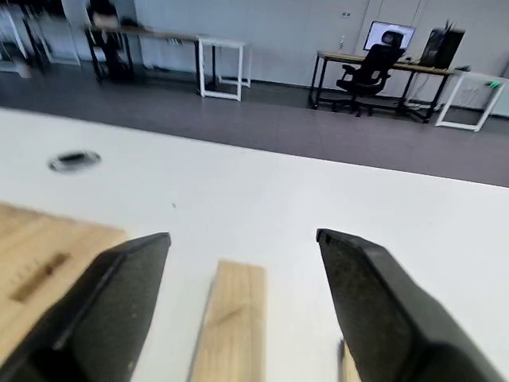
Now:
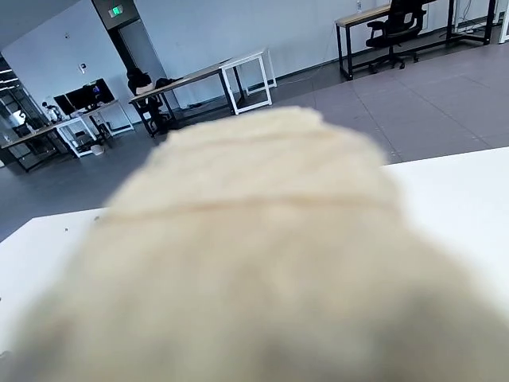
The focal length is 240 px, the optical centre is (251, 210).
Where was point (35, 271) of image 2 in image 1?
out of view
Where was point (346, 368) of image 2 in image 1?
out of view
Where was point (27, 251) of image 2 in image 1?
out of view
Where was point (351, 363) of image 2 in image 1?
out of view
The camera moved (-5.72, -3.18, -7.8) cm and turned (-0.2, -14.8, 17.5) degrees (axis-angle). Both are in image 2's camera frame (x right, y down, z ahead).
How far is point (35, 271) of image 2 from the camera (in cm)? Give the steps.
In image 1: out of view, so can't triangulate
Depth ≈ 46.4 cm
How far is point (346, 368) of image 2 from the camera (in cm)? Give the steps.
In image 1: out of view, so can't triangulate
Depth ≈ 11.6 cm
